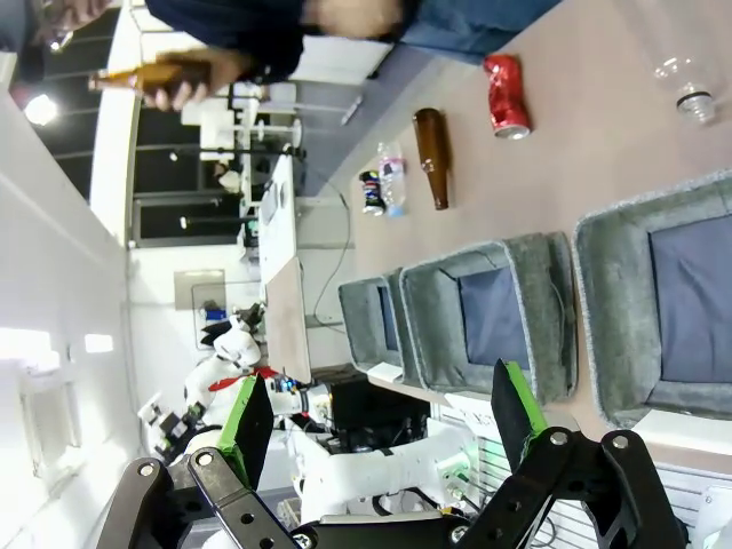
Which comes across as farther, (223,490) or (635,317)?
(635,317)

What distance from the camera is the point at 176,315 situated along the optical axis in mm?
5430

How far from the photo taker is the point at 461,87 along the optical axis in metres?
0.681

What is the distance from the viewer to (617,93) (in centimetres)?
39.6

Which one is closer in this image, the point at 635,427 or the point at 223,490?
the point at 223,490

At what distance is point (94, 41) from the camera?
13.481 ft

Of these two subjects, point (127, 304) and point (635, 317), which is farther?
point (127, 304)

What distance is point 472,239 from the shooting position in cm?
69.9

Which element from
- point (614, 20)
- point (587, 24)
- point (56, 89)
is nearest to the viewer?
point (614, 20)

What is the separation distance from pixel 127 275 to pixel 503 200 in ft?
18.588

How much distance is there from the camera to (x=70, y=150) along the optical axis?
4230 mm

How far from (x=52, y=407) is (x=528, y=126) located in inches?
125.91

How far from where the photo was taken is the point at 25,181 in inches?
79.73

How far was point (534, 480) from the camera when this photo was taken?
82 millimetres

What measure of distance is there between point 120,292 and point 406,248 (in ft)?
16.256

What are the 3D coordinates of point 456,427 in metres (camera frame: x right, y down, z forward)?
(0.230, 0.368, 1.002)

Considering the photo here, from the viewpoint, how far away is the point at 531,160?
0.551 m

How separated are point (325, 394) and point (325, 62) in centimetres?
228.6

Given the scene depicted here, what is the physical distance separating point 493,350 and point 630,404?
11.27 inches

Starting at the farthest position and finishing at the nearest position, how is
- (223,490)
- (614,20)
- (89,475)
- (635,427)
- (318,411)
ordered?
(89,475) → (318,411) → (614,20) → (635,427) → (223,490)

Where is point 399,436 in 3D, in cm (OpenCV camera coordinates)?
(17.1, 78.7, 203.4)

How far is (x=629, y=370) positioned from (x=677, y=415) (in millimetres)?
90

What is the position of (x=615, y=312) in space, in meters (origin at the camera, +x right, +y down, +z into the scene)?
(0.266, 0.033, 0.390)
